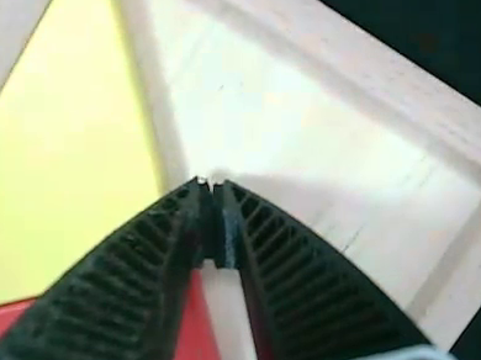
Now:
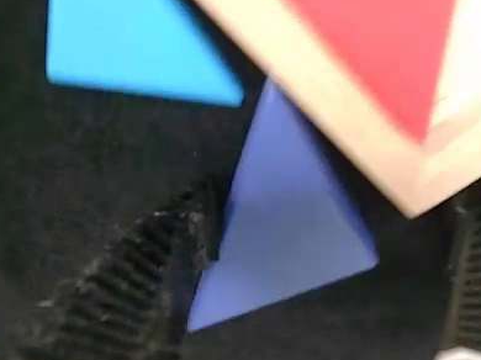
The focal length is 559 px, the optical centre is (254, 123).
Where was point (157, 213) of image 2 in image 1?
on the gripper
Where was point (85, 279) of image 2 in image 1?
on the gripper
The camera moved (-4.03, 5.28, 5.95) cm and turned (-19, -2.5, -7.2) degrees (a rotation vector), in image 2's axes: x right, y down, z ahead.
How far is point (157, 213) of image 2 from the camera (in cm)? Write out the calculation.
Match in image 1: it moves with the camera, so can't triangulate
Depth ≈ 11.3 cm
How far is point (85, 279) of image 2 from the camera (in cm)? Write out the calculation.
Match in image 1: it moves with the camera, so can't triangulate
Depth ≈ 9.6 cm
